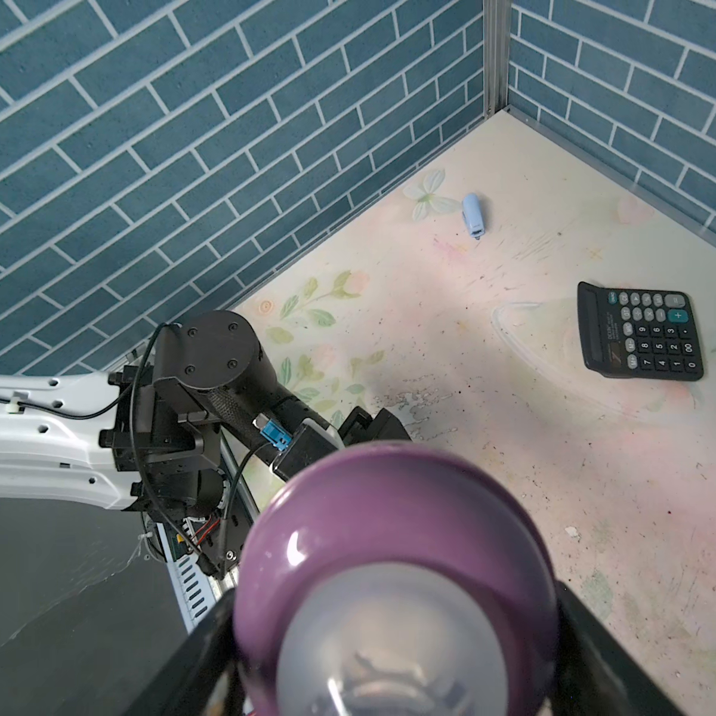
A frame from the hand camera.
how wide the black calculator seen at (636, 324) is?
15 centimetres

